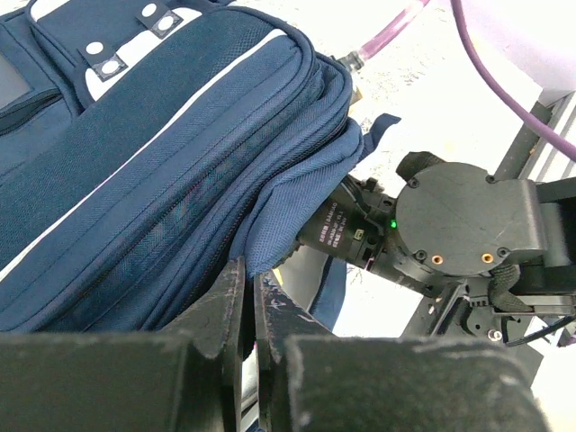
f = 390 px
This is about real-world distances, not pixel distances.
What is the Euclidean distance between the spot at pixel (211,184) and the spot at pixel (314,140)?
50 millimetres

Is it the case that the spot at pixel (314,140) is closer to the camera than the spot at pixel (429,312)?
yes

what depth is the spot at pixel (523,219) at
188 millimetres

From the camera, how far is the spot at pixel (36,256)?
161 millimetres

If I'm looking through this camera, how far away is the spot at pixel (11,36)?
322 millimetres

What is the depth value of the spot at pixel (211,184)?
167 millimetres

